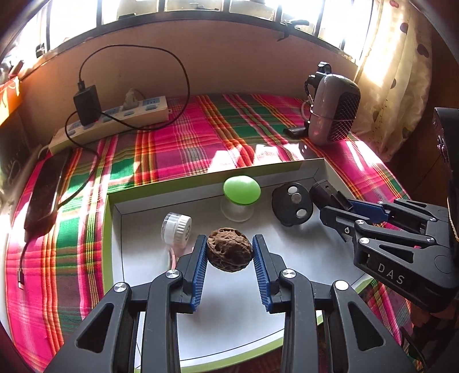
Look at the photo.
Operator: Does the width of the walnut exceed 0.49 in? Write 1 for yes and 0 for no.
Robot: 1
